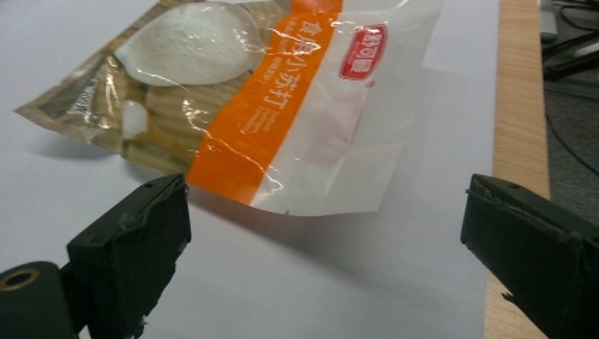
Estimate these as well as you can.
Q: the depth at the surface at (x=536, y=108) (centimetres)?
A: 21.7cm.
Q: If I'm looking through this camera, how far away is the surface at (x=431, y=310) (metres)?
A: 0.133m.
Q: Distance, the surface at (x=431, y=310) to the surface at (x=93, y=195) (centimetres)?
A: 18.0cm.
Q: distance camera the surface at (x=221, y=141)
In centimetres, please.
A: 15.2cm.
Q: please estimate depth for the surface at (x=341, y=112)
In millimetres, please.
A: 153mm.
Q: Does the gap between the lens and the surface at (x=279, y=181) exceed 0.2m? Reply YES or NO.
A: NO.
